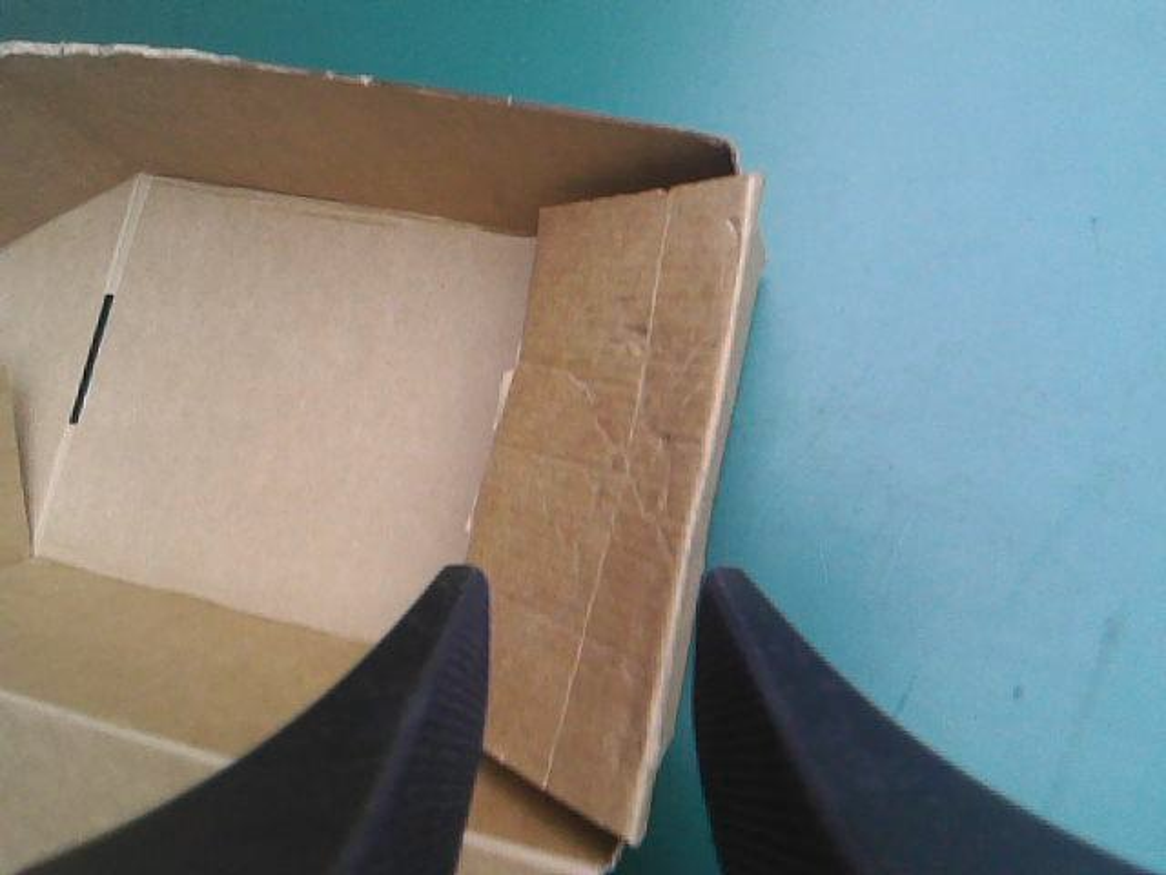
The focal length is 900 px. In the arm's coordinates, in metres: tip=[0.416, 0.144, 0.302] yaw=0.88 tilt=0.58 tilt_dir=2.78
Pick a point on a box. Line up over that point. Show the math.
Box: at (308, 365)
Where the gripper would land: (673, 600)
Gap right in the picture ≈ -0.159 m
Gap up in the picture ≈ 0.086 m
Picture right, in the arm's axes = (cos(yaw), sin(yaw)) = (cos(0.88), sin(0.88)) = (0.637, 0.771)
Picture up, in the arm's axes = (-sin(yaw), cos(yaw)) = (-0.771, 0.637)
Move = gap right * picture right + gap up * picture up = -0.159 * (0.637, 0.771) + 0.086 * (-0.771, 0.637) = (-0.168, -0.068) m
Target = tip + move = (0.416, 0.144) + (-0.168, -0.068) = (0.248, 0.076) m
Distance to move = sqrt((-0.168)^2 + (-0.068)^2) = 0.181 m
Lined up before moving (within 0.02 m)? 0.181 >= 0.02, so no
